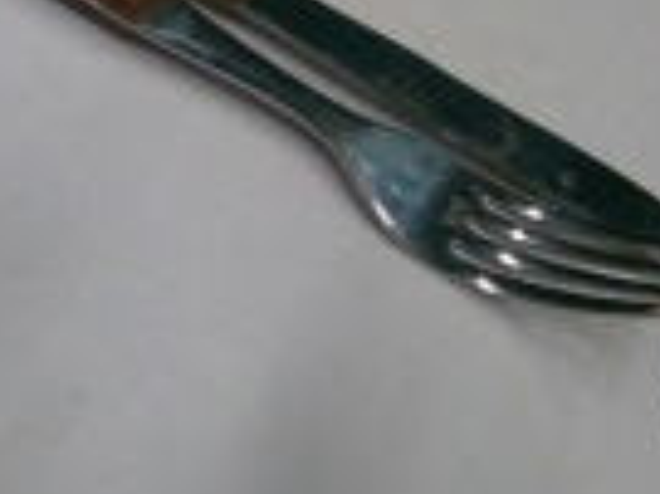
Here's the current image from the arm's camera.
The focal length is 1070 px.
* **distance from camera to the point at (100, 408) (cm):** 15
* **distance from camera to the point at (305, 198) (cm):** 18
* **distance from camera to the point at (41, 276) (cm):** 16
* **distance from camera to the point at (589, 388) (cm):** 18
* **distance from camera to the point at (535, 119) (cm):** 21
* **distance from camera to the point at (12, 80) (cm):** 18
